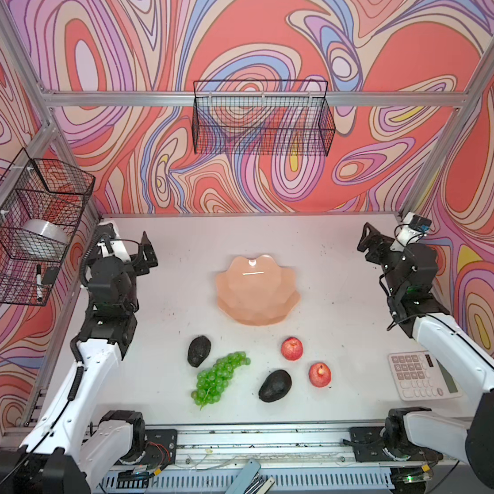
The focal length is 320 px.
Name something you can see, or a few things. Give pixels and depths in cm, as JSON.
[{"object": "green grape bunch", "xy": [211, 382], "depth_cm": 79.8}, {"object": "pink faceted fruit bowl", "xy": [259, 291], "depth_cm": 100.5}, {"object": "white tape roll", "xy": [37, 239], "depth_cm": 70.9}, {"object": "teal tool at front", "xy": [248, 482], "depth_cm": 67.7}]
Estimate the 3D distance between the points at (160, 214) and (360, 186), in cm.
76.8
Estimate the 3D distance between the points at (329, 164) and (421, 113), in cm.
30.3
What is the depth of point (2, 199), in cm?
73.7
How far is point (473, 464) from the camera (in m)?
0.448
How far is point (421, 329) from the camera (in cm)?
58.3
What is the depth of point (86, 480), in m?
0.456
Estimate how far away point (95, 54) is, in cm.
84.9
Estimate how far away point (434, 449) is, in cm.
57.0
